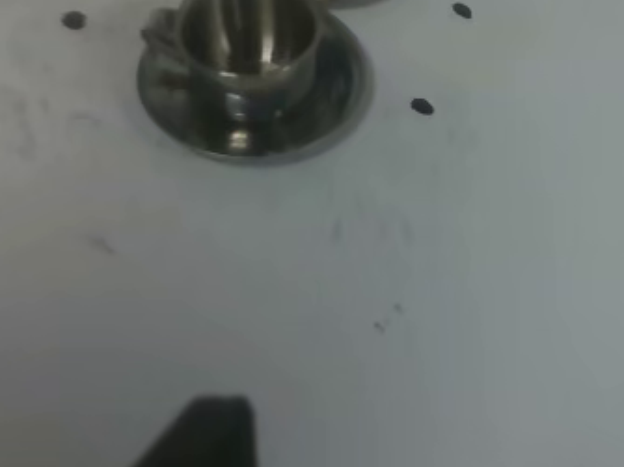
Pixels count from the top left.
Query: Please verify whether the lens is less than 70 centimetres from the point at [414, 296]. Answer yes or no.
Result: Yes.
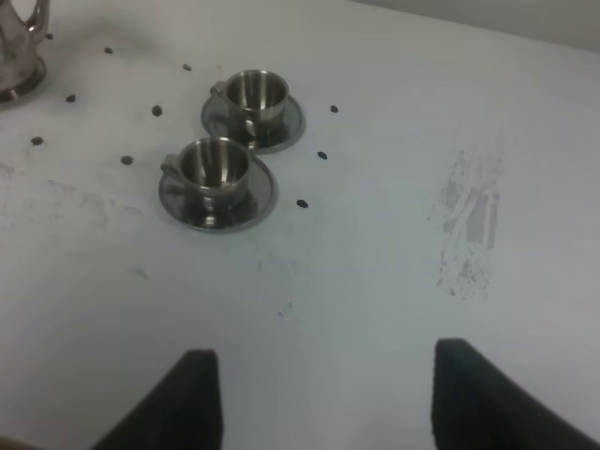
Query: Please verify whether the lens is less than 32 centimetres from the point at [558, 98]. Answer yes or no.
Result: No.
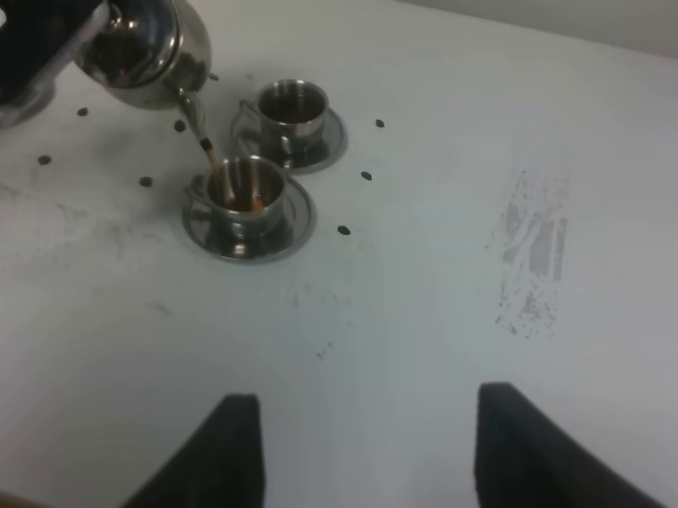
Query: Please verify whether the lens is less than 100 centimetres from the point at [363, 54]. Answer yes or no.
Result: Yes.
